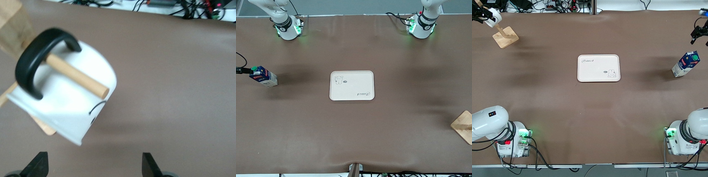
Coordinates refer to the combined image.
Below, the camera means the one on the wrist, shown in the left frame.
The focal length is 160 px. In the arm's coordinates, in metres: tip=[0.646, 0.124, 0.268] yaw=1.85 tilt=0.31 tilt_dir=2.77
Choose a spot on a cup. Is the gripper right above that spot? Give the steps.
Cup: at (71, 99)
Spot straight below the gripper: (82, 139)
Gap right in the image: about -0.024 m
Gap up in the image: about 0.061 m
Image right, in the arm's axes = (cos(yaw), sin(yaw)) = (cos(1.85), sin(1.85)) = (-0.276, 0.961)
Image up, in the arm's axes = (-sin(yaw), cos(yaw)) = (-0.961, -0.276)
Move = gap right * image right + gap up * image up = -0.024 * (-0.276, 0.961) + 0.061 * (-0.961, -0.276) = (-0.052, -0.040) m
New position = tip + move = (0.646, 0.124) + (-0.052, -0.040) = (0.594, 0.084) m
Length of the move = sqrt((-0.052)^2 + (-0.040)^2) = 0.066 m
Lined up (within 0.02 m)? 0.066 >= 0.02, so no
